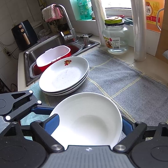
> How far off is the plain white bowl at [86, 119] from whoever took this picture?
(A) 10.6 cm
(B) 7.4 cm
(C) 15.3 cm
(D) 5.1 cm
C
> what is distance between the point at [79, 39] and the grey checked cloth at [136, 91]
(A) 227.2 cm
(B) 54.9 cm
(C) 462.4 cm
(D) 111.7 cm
B
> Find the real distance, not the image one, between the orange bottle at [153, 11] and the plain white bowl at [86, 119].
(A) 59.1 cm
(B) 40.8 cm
B
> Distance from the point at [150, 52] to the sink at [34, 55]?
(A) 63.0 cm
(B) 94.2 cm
B
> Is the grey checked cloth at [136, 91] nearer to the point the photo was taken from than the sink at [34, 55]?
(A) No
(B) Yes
B
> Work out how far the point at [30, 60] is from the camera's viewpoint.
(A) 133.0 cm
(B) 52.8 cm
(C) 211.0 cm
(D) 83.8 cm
D
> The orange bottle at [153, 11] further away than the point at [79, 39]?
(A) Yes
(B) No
B
